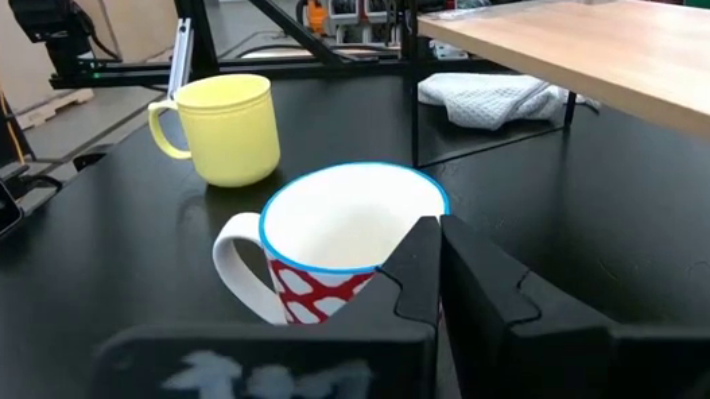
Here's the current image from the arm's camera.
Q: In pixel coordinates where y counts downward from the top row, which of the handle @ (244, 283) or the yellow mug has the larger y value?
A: the handle
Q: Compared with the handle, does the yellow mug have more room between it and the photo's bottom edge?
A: yes
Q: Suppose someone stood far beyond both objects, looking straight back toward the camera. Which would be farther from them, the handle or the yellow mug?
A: the handle
